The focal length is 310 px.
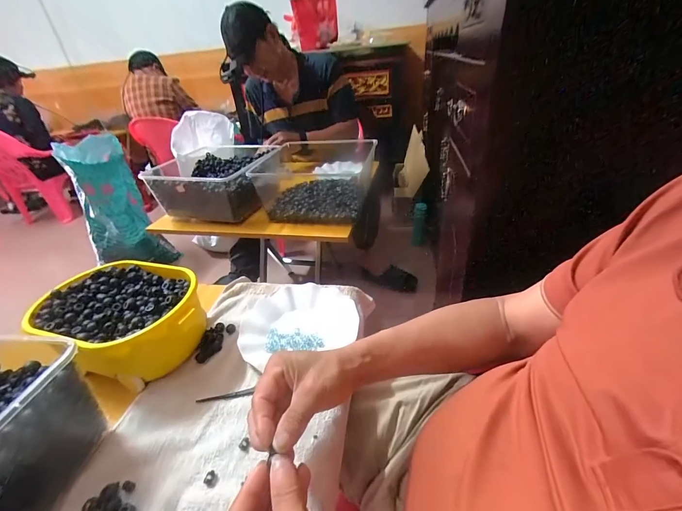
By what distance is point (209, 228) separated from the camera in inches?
33.00

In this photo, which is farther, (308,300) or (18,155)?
(18,155)

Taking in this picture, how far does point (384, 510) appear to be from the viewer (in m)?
0.337

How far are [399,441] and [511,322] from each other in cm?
21.2

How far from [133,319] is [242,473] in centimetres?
24.3

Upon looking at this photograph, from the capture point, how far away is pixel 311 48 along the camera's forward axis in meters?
1.748

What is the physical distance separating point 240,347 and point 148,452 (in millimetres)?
153

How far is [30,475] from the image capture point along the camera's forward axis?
29.4cm

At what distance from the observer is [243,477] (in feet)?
1.101

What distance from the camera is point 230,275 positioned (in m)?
1.235

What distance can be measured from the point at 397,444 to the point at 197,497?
239 millimetres

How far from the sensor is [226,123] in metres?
1.477

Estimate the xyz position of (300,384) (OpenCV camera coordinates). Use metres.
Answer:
(-0.039, 0.126, 0.302)

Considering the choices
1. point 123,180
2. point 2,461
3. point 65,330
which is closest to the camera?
point 2,461

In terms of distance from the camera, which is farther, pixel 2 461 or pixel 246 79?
pixel 246 79

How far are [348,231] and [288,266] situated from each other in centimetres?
70.3

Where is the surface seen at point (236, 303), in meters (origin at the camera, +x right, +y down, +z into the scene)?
(-0.191, 0.088, 0.568)

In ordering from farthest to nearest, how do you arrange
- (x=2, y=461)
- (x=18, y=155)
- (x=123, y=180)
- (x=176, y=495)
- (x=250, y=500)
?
(x=18, y=155)
(x=123, y=180)
(x=176, y=495)
(x=2, y=461)
(x=250, y=500)

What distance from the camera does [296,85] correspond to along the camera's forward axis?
121.6cm

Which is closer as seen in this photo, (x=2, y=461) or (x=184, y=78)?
(x=2, y=461)

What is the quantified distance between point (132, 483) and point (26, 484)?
0.088 meters

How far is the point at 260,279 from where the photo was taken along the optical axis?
1.154 m

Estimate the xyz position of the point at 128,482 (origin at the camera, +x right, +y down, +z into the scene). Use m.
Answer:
(-0.230, 0.245, 0.335)
